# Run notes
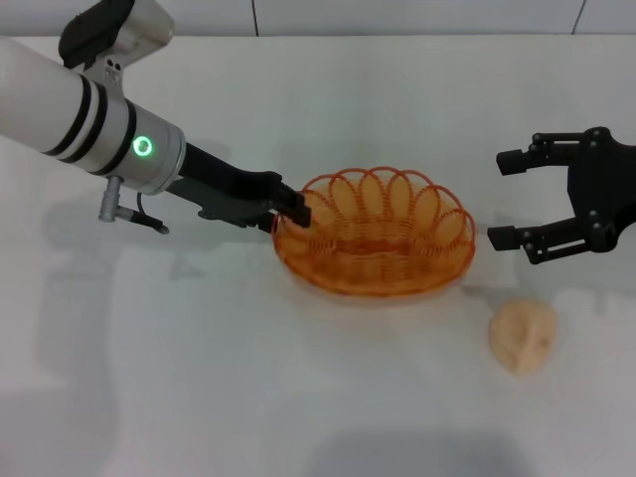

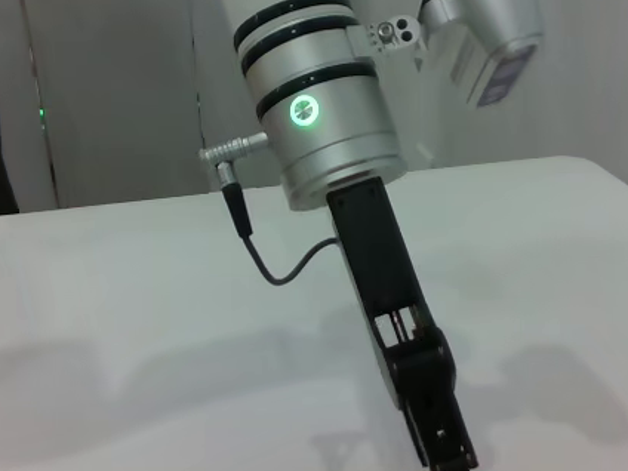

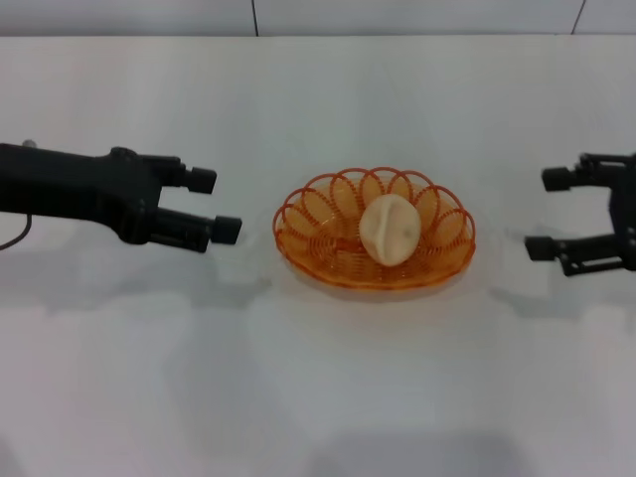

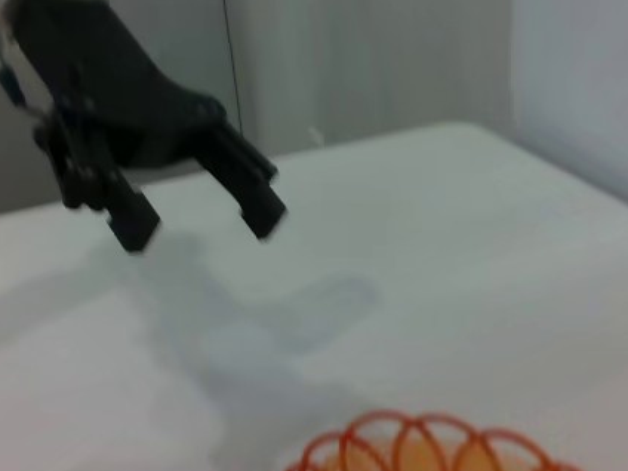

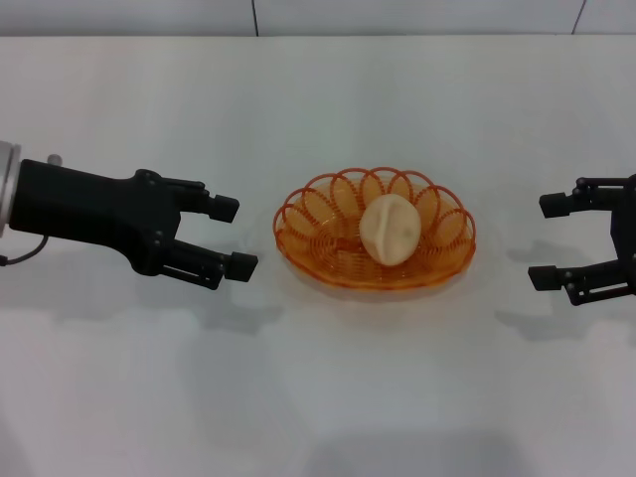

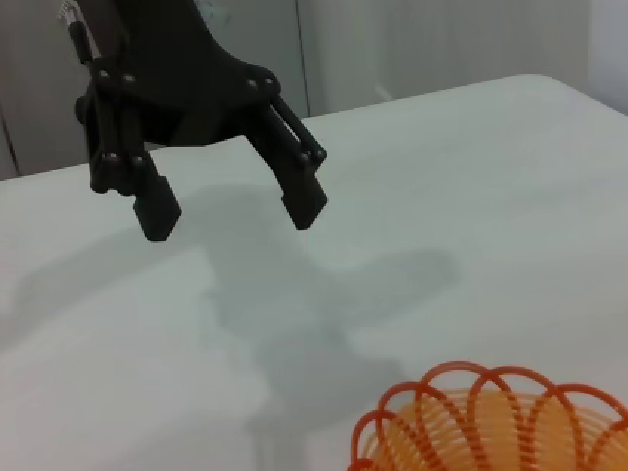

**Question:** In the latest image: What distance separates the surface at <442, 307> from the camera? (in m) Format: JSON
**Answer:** {"value_m": 0.56}

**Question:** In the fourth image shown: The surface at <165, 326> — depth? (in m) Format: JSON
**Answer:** {"value_m": 0.61}

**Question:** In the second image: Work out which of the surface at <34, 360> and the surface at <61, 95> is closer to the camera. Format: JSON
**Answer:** {"value": "surface at <34, 360>"}

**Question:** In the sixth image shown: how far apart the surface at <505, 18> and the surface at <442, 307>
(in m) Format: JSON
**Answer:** {"value_m": 0.61}

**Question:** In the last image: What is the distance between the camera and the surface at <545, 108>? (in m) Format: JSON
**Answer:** {"value_m": 0.84}

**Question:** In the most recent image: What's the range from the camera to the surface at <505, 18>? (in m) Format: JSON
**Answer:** {"value_m": 1.07}

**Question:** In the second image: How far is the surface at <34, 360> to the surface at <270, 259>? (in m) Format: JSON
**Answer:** {"value_m": 0.20}

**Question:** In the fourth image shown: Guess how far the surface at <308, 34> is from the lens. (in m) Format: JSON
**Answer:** {"value_m": 1.55}

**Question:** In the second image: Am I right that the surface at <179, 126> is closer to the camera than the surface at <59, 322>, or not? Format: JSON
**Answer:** {"value": false}

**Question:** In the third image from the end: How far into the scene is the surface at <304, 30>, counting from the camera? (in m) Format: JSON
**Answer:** {"value_m": 1.57}

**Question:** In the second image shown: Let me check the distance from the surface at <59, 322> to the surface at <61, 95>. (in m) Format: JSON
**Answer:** {"value_m": 1.56}

